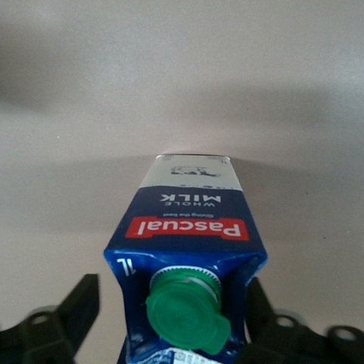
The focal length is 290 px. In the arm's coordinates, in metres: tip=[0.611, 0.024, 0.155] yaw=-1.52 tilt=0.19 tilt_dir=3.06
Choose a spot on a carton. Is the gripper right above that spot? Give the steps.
Carton: at (187, 220)
Where the gripper would land: (171, 296)
Gap right in the picture ≈ 0.009 m
Gap up in the picture ≈ 0.046 m
Picture right, in the arm's axes = (cos(yaw), sin(yaw)) = (cos(-1.52), sin(-1.52)) = (0.051, -0.999)
Picture up, in the arm's axes = (-sin(yaw), cos(yaw)) = (0.999, 0.051)
Move = gap right × picture right + gap up × picture up = 0.009 × (0.051, -0.999) + 0.046 × (0.999, 0.051) = (0.046, -0.007) m
Target = tip + move = (0.611, 0.024) + (0.046, -0.007) = (0.657, 0.017) m
Distance to move = √(0.046² + (-0.007)²) = 0.047 m
Lined up (within 0.02 m)? 0.047 ≥ 0.02, so no
